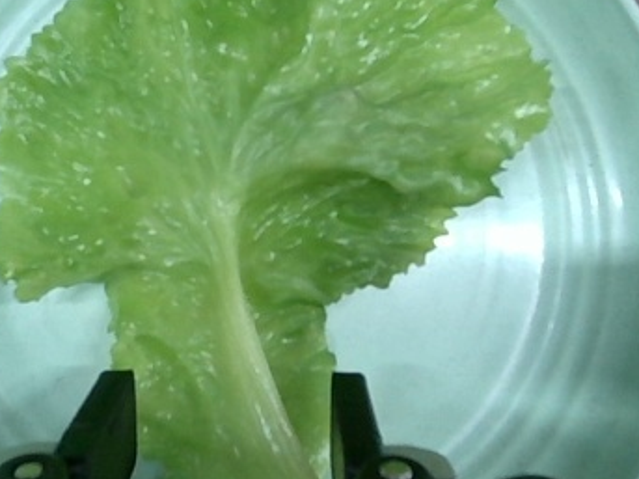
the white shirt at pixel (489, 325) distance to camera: not in the image
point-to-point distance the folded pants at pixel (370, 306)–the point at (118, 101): no folded pants in view
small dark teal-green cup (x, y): not in the image
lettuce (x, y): (250, 177)
